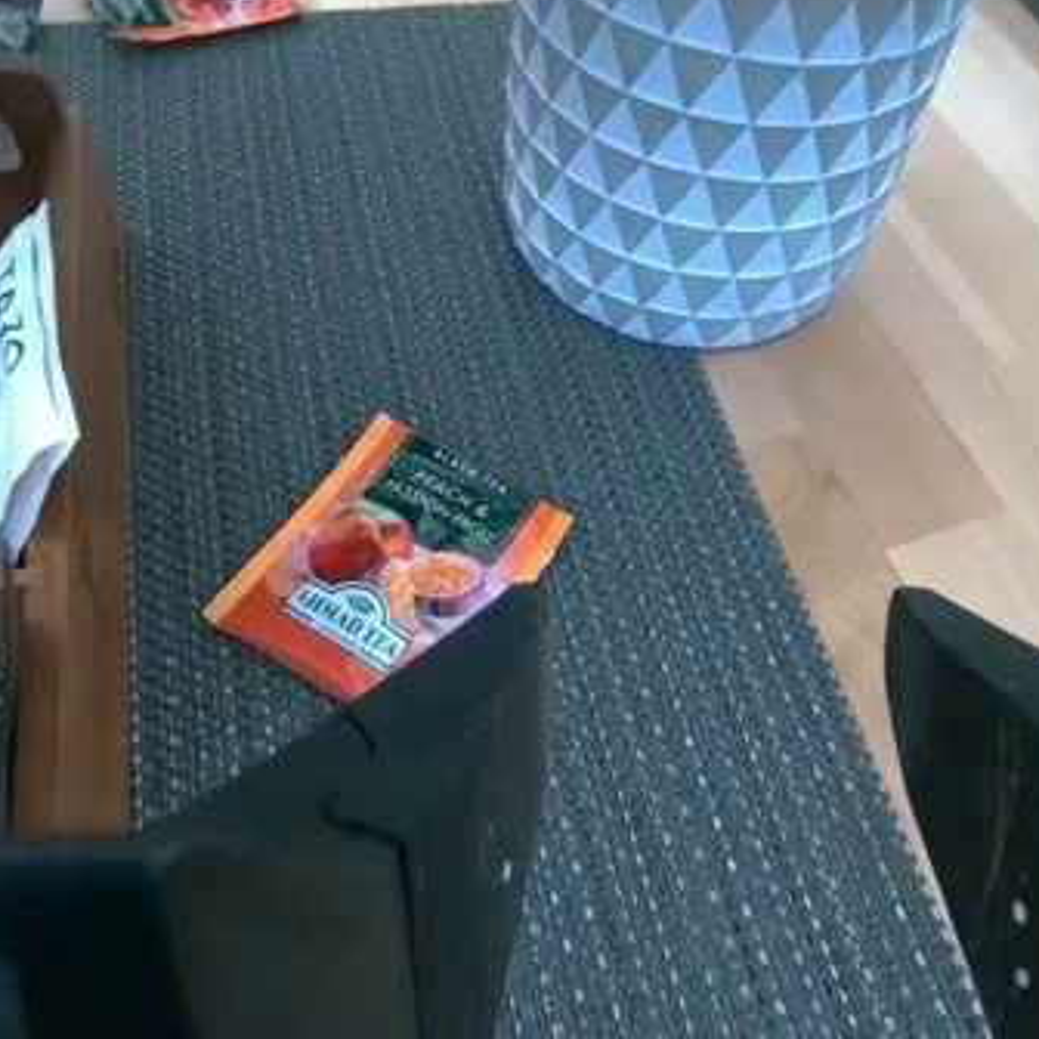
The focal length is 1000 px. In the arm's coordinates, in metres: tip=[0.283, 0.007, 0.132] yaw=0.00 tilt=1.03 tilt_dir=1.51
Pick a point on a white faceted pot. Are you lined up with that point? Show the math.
White faceted pot: pixel (715, 85)
Where the gripper would land if lowered straight down: (618, 964)
Error right in the image ≈ 0.014 m
Error up in the image ≈ 0.188 m
Image right, in the arm's axes = (cos(yaw), sin(yaw)) = (cos(0.00), sin(0.00)) = (1.000, 0.000)
Image up, in the arm's axes = (-sin(yaw), cos(yaw)) = (0.000, 1.000)
Move = error right · image right + error up · image up = 0.014 · (1.000, 0.000) + 0.188 · (0.000, 1.000) = (0.014, 0.188) m
New position = tip + move = (0.283, 0.007) + (0.014, 0.188) = (0.297, 0.195) m
Distance to move = √(0.014² + 0.188²) = 0.189 m
Lined up (within 0.02 m)? 0.189 ≥ 0.02, so no
